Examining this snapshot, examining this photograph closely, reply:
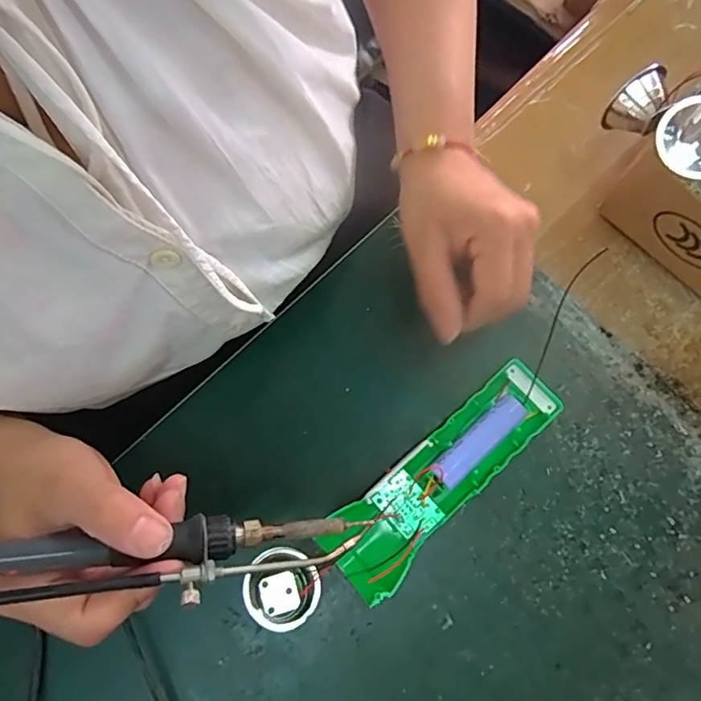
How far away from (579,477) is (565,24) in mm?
528

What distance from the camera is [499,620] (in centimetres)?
30.3

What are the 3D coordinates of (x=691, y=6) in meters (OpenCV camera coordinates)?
(0.248, -0.250, 0.387)

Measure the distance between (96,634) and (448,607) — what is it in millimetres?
185

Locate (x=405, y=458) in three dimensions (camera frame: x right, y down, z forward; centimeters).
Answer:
(3.2, 6.2, 30.6)

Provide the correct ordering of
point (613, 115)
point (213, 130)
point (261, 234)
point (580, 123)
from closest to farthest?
point (213, 130) → point (261, 234) → point (613, 115) → point (580, 123)

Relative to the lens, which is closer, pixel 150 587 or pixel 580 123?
pixel 150 587

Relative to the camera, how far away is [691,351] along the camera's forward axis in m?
0.333

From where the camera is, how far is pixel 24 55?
16.2cm

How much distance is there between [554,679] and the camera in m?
0.293

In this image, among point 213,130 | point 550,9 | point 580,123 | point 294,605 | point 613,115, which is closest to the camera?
point 213,130

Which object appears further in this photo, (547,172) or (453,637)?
(547,172)

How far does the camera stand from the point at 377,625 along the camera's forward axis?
1.001 ft

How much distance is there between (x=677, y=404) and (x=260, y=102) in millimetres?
296

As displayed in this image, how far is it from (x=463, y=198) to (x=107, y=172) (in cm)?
17.4

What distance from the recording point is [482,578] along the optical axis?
0.310 meters

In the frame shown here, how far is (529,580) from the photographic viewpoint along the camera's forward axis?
309 millimetres

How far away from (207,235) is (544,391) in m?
0.217

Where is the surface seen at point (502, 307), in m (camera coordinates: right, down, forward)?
(0.082, -0.023, 0.287)

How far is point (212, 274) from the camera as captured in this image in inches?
9.83

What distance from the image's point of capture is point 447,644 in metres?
0.300

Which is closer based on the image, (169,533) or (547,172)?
(169,533)

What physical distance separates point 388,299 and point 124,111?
20.9 cm
